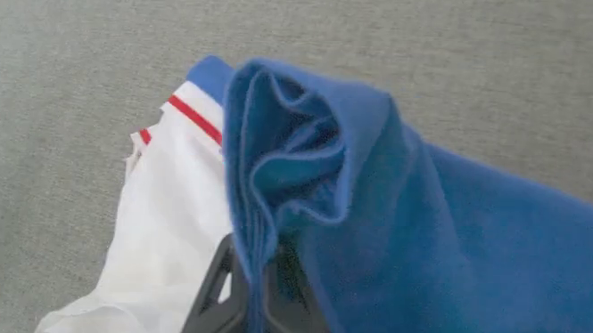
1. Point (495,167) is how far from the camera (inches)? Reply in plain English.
Point (495,167) lies at roughly 6.9 inches from the camera.
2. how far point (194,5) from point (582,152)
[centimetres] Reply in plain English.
The distance from point (194,5) to point (582,152) is 21.5 centimetres.
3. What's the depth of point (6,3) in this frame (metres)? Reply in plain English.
The depth of point (6,3) is 0.353 metres.
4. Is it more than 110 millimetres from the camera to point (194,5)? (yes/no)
yes
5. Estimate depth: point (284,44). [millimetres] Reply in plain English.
The estimated depth of point (284,44) from the camera is 232 millimetres.
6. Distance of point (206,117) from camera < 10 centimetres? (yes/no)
no
